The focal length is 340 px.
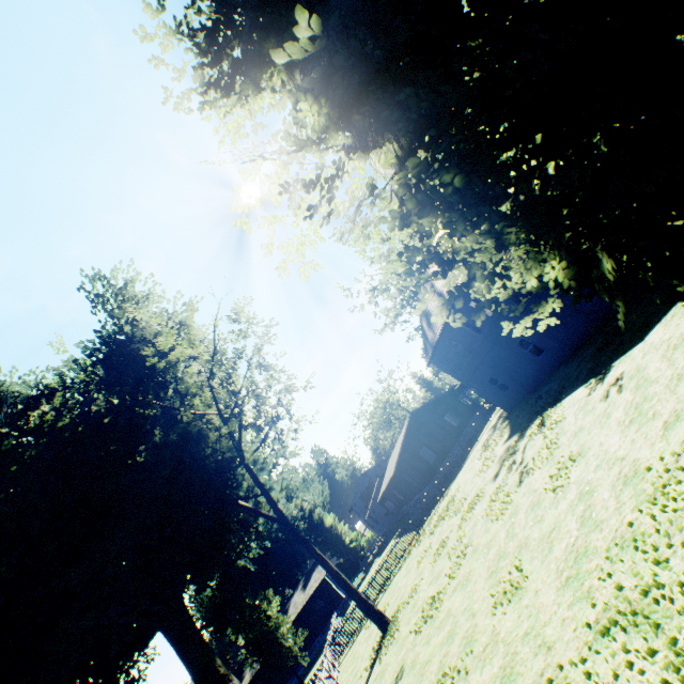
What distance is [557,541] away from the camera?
7.61 meters

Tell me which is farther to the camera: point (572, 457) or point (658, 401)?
point (572, 457)

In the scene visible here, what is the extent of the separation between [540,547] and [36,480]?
848 inches

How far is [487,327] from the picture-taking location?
2139 centimetres

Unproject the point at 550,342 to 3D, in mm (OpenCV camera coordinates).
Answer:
(11598, 30, 18984)

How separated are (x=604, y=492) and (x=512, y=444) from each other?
11.2 metres

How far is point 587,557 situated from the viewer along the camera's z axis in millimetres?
6301

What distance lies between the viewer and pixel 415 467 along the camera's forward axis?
35281mm

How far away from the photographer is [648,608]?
14.7 ft

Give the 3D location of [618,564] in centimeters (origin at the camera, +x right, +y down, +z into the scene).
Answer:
(442, 357, 547)

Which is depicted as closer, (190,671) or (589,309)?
(589,309)

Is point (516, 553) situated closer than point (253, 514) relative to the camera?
Yes

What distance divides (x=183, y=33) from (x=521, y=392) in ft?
83.8

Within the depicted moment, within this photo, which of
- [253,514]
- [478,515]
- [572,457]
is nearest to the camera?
[572,457]

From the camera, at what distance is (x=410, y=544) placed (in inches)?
1064

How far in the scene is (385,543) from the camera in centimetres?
5072

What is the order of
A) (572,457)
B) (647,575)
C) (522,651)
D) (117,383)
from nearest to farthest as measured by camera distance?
1. (647,575)
2. (522,651)
3. (572,457)
4. (117,383)

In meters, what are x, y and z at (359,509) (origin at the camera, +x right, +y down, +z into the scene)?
(3.28, 31.07, 63.53)

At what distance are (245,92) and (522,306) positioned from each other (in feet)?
9.69

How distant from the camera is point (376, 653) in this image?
1554 cm

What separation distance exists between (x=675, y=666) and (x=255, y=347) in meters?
20.9

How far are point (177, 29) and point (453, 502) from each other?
25.0 meters

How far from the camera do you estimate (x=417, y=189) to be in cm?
214
